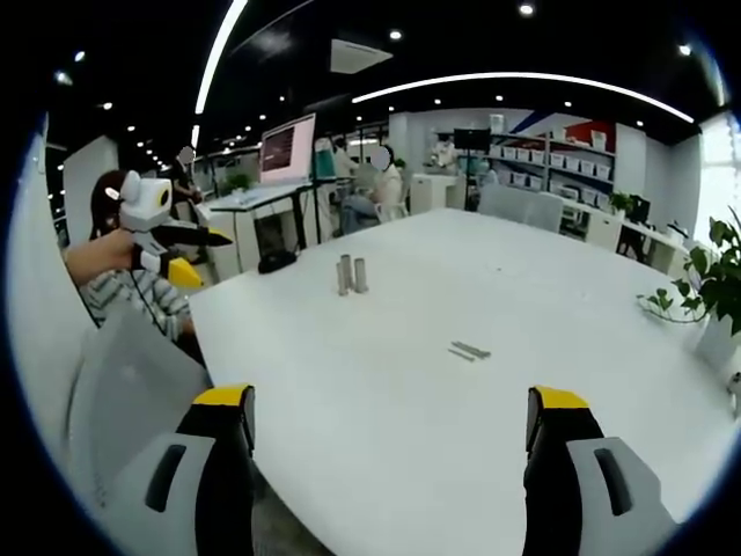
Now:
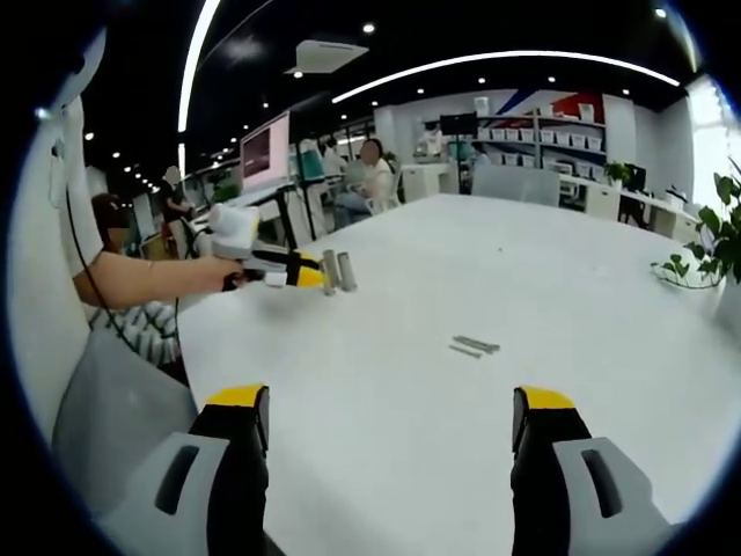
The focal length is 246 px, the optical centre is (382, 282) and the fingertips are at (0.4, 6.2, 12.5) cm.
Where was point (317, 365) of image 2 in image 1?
[330, 355]
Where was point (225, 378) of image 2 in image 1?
[238, 361]
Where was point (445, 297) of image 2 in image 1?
[446, 307]
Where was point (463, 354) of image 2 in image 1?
[459, 357]
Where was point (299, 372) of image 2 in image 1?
[312, 360]
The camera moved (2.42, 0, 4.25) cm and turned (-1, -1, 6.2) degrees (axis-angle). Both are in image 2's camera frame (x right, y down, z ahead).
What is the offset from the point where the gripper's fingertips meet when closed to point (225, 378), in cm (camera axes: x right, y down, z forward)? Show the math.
In image 1: (238, 361)
Lens distortion: too large to triangulate
Depth by eye ≈ 25.4 cm
Right of the camera ≈ -20.5 cm
Down from the camera ≈ 12.5 cm
Offset = (right, down, depth) - fingertips = (-20.5, 12.5, 25.4) - (0.4, 6.2, 12.5) = (-20.9, 6.3, 12.9) cm
Between the fingers? no
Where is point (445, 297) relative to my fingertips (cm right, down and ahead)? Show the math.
In image 1: (446, 307)
Lens distortion: small
Corrected for the turn = (446, 307) rotated by (1, 1, -6.2) degrees = (453, 295)
Shift in x = 453 - 445 = 8 px, too small to triangulate
Depth by eye ≈ 36.2 cm
Right of the camera = (x - centre x) * depth / focal length = (445 - 382) * 36.2 / 246 = 9.3 cm
Down from the camera = (y - centre y) * depth / focal length = (297 - 282) * 36.2 / 246 = 2.2 cm
Offset = (right, down, depth) - fingertips = (9.3, 2.2, 36.2) - (0.4, 6.2, 12.5) = (8.9, -4.0, 23.7) cm
Between the fingers? no
